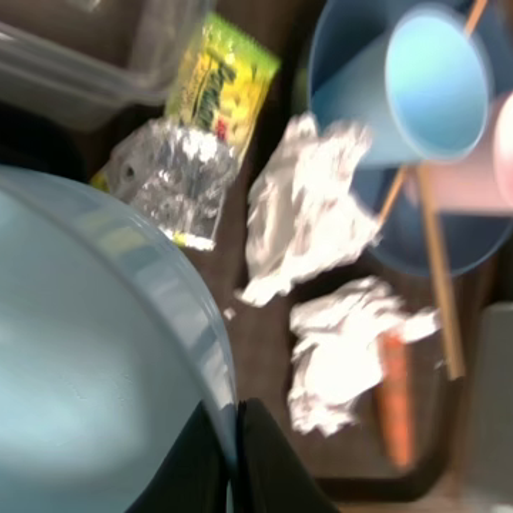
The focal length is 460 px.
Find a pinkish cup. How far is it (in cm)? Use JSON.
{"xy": [510, 180], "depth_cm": 26.9}
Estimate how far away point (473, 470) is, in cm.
36.6
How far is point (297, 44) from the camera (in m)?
0.304
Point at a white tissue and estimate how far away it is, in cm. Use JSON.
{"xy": [314, 228], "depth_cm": 22.6}
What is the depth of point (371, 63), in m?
0.235
